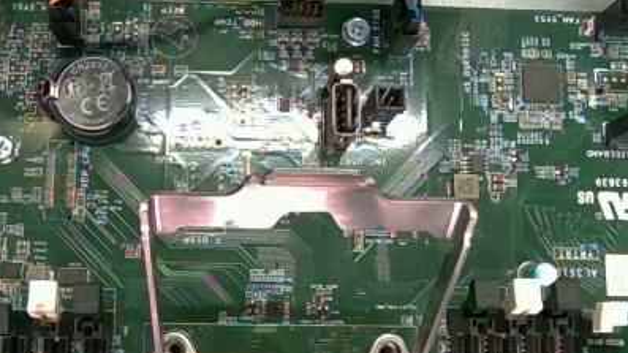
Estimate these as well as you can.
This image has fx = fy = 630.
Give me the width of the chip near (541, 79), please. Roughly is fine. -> 11 millimeters
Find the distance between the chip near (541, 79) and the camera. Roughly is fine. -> 174 millimeters
